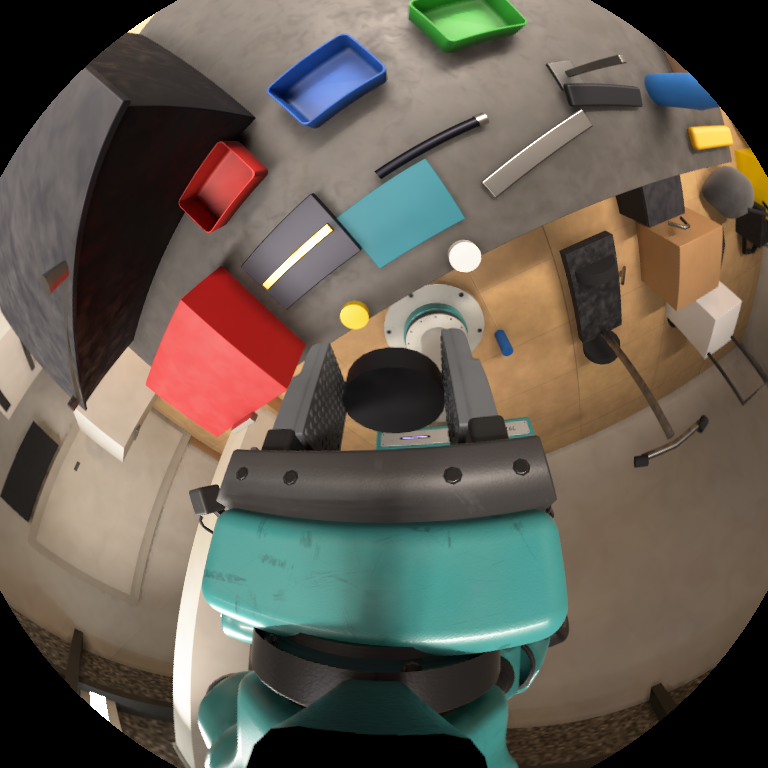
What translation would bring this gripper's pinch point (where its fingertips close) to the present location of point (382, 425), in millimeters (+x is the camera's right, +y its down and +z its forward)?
(-4, 33, 14)

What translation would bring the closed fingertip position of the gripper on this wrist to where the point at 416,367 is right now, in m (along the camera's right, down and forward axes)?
(0.011, 0.002, -0.016)

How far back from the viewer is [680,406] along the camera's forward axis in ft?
4.856

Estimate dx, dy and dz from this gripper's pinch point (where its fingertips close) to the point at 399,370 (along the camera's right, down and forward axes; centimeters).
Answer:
(0.4, 0.4, -1.7)

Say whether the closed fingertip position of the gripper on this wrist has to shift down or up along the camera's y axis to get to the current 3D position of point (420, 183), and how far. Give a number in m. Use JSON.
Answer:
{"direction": "up", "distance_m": 0.272}

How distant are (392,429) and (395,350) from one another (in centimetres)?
4.9

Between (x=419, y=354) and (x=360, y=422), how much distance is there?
0.051 m

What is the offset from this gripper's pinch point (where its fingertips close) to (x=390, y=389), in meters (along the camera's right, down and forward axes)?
(0.000, 0.012, -0.008)

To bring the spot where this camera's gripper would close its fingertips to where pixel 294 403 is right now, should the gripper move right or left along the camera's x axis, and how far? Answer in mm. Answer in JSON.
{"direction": "left", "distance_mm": 37}

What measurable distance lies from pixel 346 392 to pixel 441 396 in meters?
0.046

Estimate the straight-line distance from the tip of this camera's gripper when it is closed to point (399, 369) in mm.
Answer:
18

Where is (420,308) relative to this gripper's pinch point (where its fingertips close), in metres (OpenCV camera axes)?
(0.175, -0.359, 1.108)

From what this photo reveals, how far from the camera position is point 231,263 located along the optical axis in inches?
15.31

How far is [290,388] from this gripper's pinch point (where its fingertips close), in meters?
0.051

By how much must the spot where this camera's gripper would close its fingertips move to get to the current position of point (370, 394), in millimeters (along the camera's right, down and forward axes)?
(-10, 15, -4)

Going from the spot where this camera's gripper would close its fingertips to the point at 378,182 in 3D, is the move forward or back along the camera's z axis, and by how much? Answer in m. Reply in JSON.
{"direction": "forward", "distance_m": 0.169}

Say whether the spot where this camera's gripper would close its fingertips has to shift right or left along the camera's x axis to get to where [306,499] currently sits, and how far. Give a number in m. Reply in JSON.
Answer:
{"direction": "left", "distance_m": 0.023}

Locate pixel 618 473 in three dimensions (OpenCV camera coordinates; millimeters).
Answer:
(2285, 872, 1730)

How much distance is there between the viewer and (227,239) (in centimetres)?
35.4

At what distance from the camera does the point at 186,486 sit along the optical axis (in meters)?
2.263
